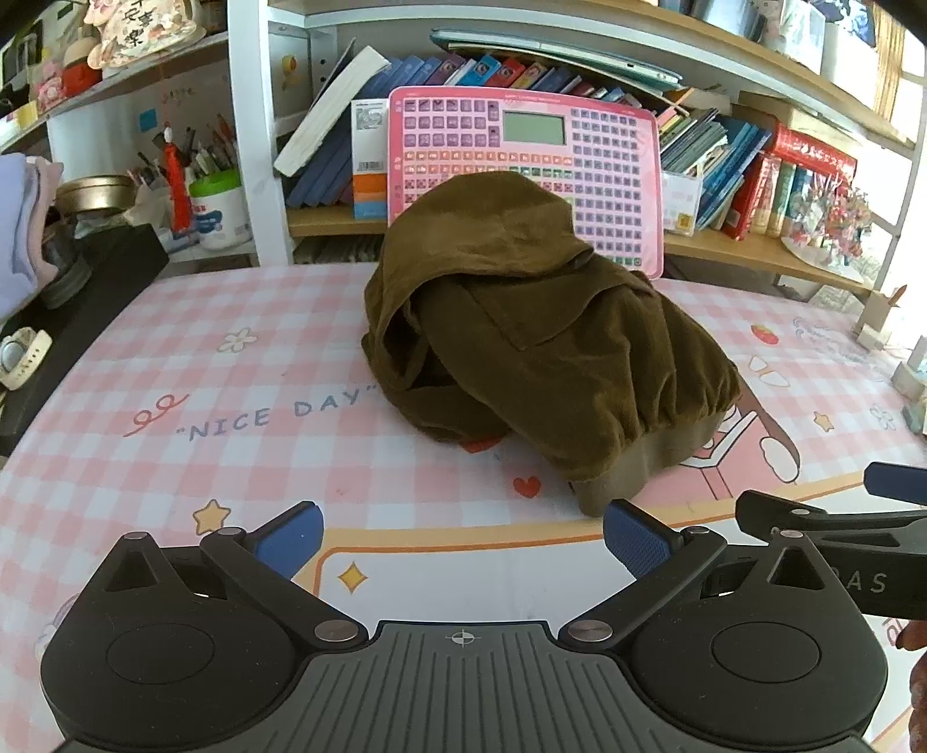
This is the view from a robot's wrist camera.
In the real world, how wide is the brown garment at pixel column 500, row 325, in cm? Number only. 14.9
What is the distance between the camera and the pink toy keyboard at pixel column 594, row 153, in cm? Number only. 40.6
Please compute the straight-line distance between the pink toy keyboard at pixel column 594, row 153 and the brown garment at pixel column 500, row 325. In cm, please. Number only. 31.4
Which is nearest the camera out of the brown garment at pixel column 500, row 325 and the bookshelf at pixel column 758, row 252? brown garment
